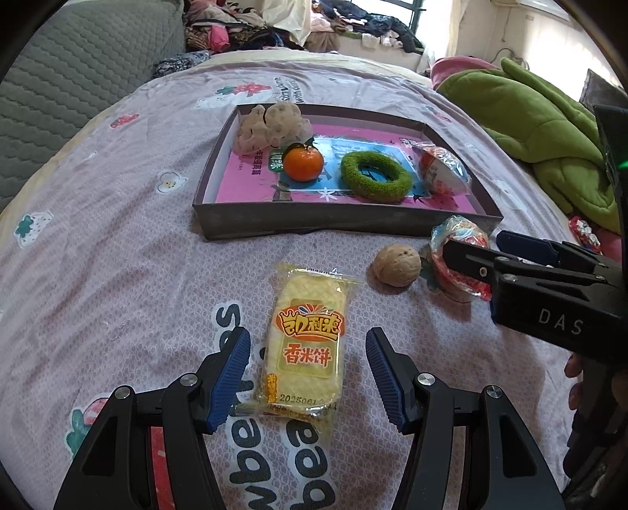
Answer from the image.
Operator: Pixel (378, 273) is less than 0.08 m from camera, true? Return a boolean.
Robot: False
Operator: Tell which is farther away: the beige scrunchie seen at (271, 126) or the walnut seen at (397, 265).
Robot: The beige scrunchie.
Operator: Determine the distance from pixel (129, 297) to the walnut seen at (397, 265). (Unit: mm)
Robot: 188 mm.
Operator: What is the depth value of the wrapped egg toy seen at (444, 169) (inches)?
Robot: 8.1 in.
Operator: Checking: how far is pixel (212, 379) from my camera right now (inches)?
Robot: 3.0 in.
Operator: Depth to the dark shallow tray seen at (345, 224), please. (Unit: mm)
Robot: 189 mm.
